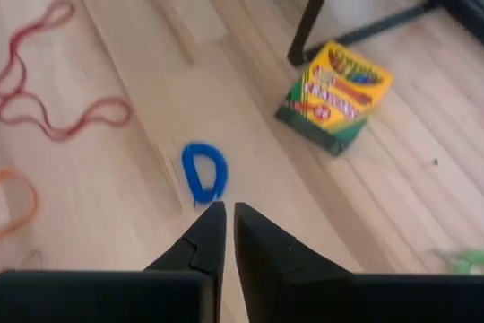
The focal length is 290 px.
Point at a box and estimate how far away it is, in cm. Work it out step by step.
Location: (335, 95)
Opposite edges: (302, 74), (365, 117)
Apparent size = √((365 - 302)² + (117 - 74)²) = 76 px
True size ≈ 7.0 cm
Depth = focal length × true size / apparent size = 290 × 7.0 / 76 = 26.7 cm
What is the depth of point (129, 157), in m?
0.274
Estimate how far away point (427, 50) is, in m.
0.326
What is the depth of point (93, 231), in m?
0.249
